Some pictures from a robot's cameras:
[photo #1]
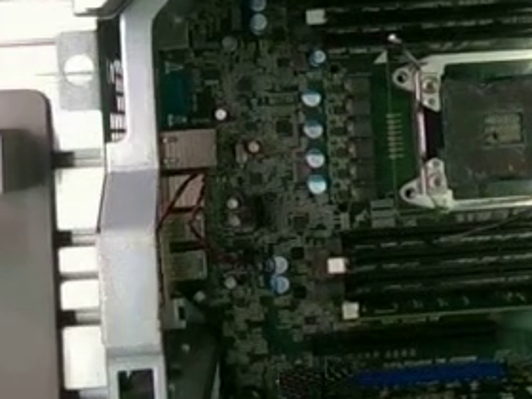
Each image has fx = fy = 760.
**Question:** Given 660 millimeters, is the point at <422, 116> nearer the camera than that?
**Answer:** Yes

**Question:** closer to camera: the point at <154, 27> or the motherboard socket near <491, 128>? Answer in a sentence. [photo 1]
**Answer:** The closer one is the point at <154, 27>.

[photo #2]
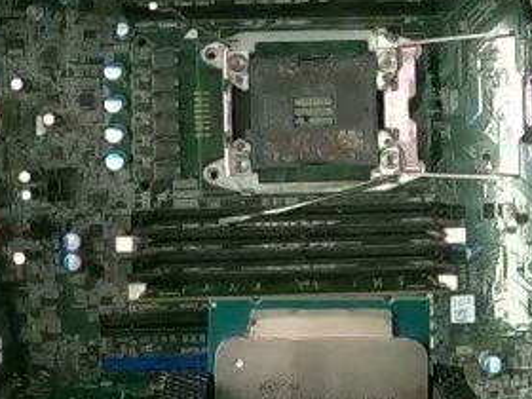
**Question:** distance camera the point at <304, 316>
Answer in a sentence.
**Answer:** The point at <304, 316> sits about 157 millimeters away.

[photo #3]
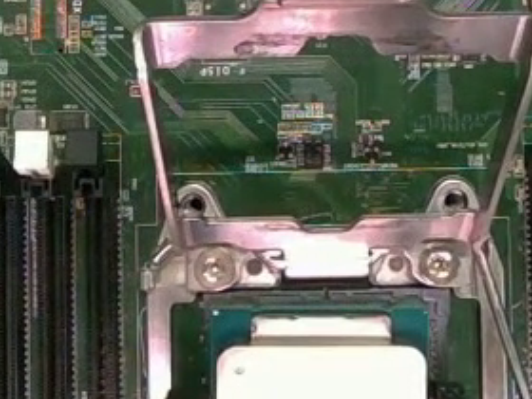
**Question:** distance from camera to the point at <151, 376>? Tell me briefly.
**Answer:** Looks like 165 millimeters.

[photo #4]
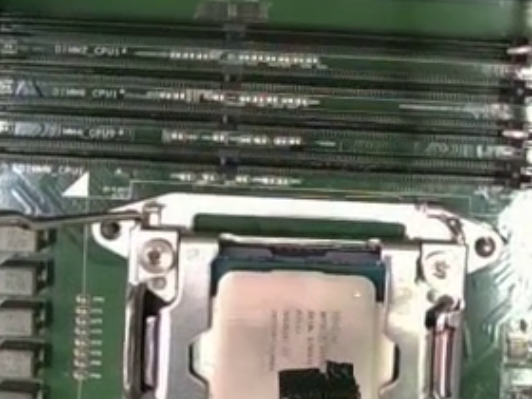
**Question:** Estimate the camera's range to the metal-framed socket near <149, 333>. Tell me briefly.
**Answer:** Looks like 192 millimeters.

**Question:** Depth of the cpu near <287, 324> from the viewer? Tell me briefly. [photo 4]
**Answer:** Roughly 187 millimeters from the viewpoint.

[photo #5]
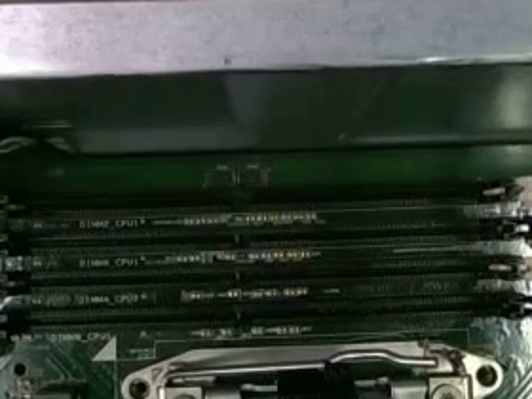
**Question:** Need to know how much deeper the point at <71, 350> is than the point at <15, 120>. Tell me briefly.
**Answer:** 35 millimeters behind.

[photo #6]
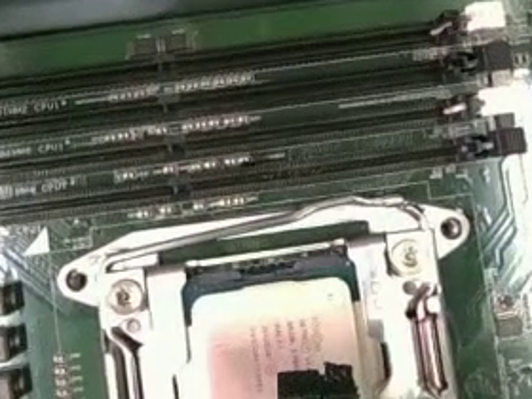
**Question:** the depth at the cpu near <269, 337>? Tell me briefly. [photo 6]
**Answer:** 184 millimeters from the camera.

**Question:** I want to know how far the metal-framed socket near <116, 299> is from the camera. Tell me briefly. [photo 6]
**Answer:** Roughly 187 millimeters from the viewpoint.

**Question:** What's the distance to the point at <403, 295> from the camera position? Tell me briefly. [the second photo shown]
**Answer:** Depth: 354 millimeters.

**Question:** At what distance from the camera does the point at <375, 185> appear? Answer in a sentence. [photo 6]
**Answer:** The camera is 191 millimeters from the point at <375, 185>.

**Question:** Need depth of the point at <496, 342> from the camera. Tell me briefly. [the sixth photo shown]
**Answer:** Depth: 193 millimeters.

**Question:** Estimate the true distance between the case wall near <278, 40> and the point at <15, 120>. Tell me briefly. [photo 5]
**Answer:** Straight line: 126 millimeters.

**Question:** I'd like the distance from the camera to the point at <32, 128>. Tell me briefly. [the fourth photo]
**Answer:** About 187 millimeters.

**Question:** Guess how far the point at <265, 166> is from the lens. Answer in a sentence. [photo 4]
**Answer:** It's about 189 millimeters away.

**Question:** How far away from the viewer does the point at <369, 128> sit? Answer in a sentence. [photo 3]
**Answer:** I'd estimate 162 millimeters.

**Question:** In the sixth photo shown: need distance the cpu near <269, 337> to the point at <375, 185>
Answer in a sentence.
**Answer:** I'd say 45 millimeters.

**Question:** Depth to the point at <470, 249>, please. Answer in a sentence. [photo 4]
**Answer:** I'd estimate 193 millimeters.

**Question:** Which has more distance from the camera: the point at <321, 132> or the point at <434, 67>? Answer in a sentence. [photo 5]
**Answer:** The point at <321, 132> is farther.

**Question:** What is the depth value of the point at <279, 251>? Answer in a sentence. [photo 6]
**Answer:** Its depth is about 185 millimeters.

